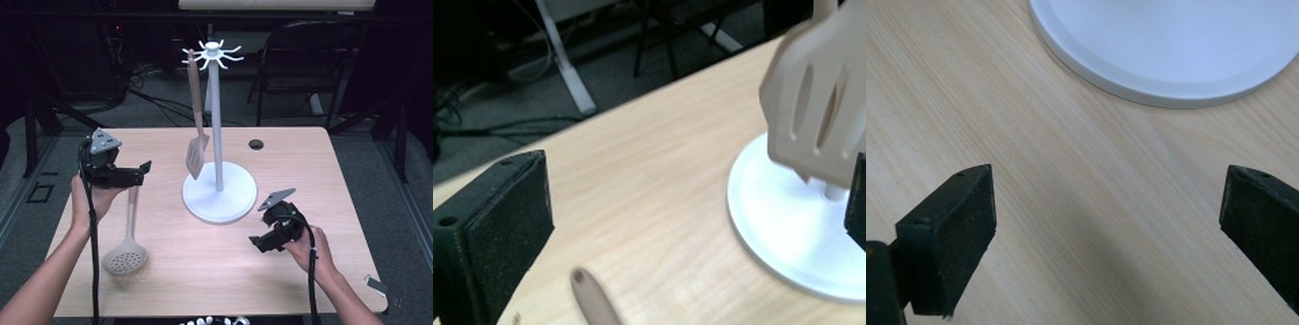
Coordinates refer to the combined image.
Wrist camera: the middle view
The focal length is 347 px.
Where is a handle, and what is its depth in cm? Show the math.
Location: (596, 311)
Edge pixels: (587, 324), (614, 309)
Size in the image = √((614 - 587)² + (324 - 309)²) = 31 px
Actual size ≈ 2.4 cm
Depth = focal length · actual size / size in the image = 347 · 2.4 / 31 = 26.9 cm
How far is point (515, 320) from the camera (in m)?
0.308
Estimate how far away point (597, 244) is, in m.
0.348
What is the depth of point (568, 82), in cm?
162.7
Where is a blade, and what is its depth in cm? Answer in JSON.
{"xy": [839, 94], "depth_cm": 20.5}
